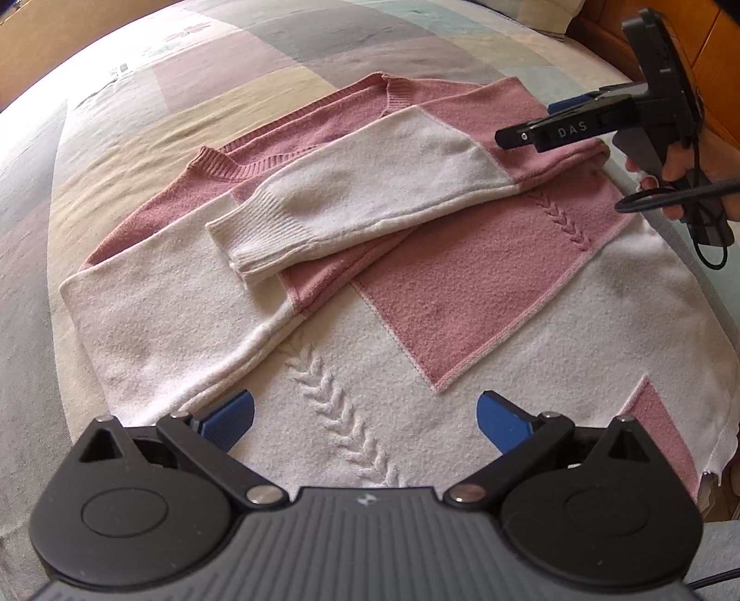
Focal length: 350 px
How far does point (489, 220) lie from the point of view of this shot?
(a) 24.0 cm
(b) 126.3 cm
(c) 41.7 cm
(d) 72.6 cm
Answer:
a
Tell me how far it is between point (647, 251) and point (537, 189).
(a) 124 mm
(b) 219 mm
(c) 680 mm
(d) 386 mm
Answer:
a
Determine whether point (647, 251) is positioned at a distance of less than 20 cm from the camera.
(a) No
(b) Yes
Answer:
a
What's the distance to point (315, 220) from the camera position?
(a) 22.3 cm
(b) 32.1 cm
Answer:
a
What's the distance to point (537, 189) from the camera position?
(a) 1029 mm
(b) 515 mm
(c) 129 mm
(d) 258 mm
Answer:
d
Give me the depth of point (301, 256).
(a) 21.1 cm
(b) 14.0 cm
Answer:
a
